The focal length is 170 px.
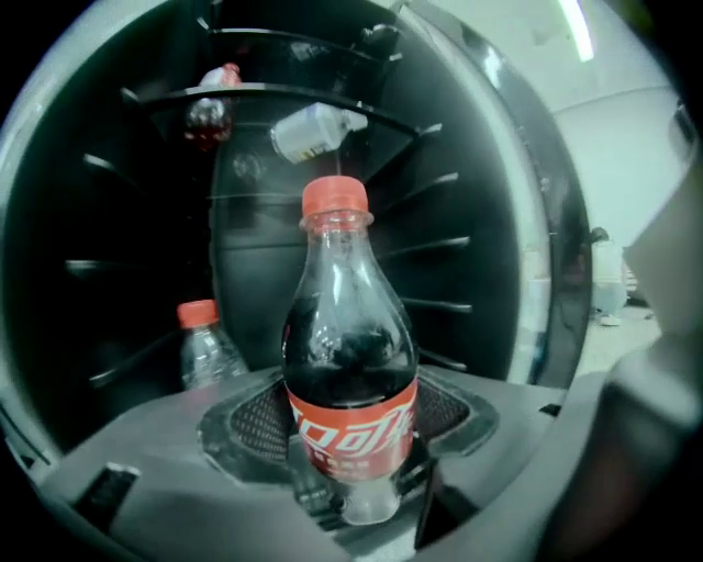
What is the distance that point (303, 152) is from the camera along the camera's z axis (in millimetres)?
188

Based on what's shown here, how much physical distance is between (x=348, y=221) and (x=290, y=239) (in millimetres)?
275

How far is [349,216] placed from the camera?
0.267ft

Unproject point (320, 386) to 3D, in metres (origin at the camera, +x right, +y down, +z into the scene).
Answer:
(-0.015, 0.049, 0.070)

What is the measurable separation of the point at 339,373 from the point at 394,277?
0.20 meters

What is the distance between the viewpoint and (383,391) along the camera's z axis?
0.07m

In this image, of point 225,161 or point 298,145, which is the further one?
point 225,161

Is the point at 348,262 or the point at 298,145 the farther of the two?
the point at 298,145

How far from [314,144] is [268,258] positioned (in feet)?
0.71

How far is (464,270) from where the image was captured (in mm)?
156

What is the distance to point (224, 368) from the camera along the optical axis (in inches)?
4.63

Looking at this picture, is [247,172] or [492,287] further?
[247,172]

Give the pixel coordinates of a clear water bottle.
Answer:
(208,350)

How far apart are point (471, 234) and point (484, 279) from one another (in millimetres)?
47

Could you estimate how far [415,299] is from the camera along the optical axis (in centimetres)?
22.1

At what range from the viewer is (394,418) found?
71 mm

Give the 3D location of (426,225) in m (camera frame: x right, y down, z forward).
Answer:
(0.094, -0.072, 0.188)

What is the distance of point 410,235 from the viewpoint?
0.704 feet

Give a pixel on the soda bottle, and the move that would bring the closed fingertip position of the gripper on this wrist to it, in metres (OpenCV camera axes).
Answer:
(352, 378), offset (-0.007, -0.010, -0.040)
